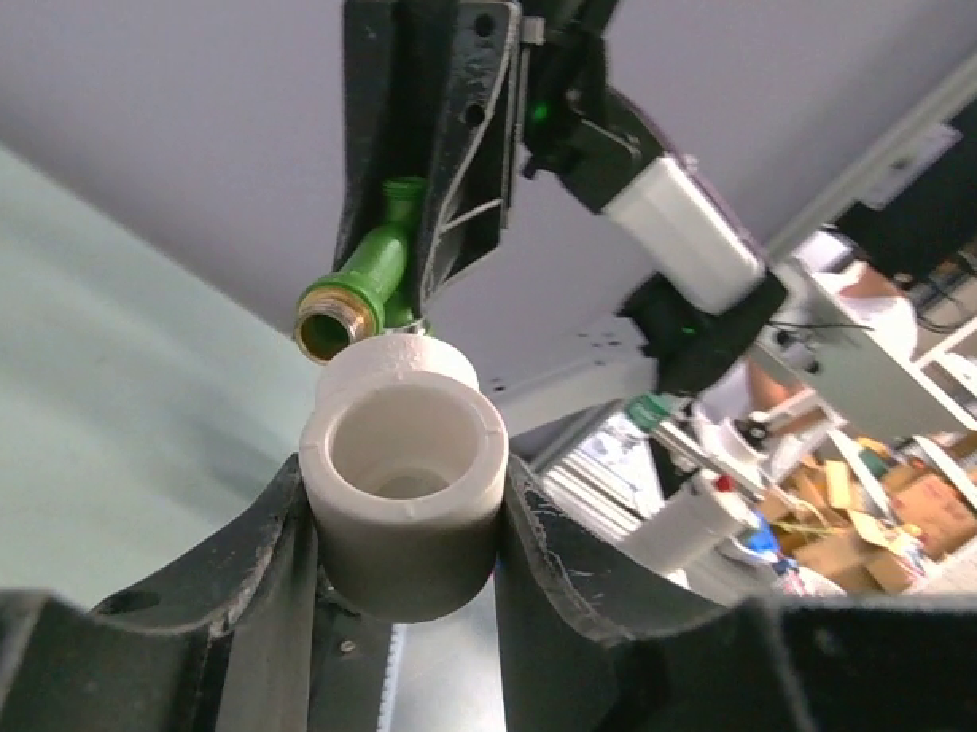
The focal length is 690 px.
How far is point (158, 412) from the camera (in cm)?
61.3
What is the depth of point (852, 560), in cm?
351.2
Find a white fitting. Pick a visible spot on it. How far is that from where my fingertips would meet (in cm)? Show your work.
Where the fingertips would meet: pixel (413, 463), depth ≈ 14.9 cm
White fitting: pixel (403, 444), depth ≈ 12.3 cm
Forward = object depth - fingertip depth = 12.3 - 14.9 = -2.6 cm
Right of the fingertips ≈ -0.1 cm
Down from the fingertips ≈ -0.6 cm
Total distance = sqrt(forward^2 + right^2 + down^2) = sqrt((-2.6)^2 + (-0.1)^2 + (-0.6)^2) = 2.7 cm
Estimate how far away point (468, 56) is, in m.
0.257
